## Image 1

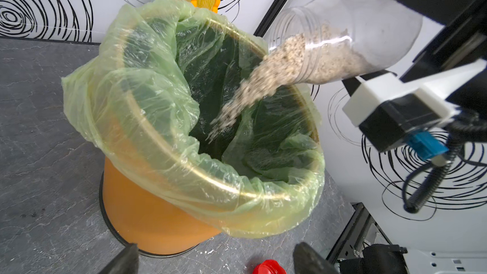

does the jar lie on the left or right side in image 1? right
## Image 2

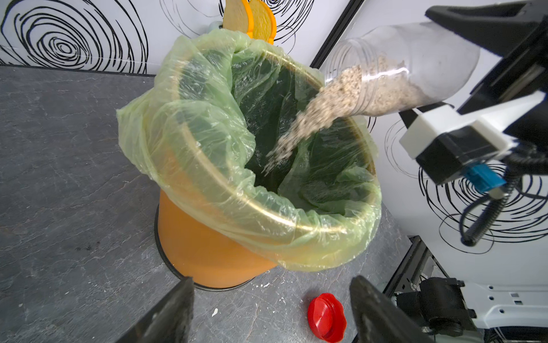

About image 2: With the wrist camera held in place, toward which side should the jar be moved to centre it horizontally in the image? left
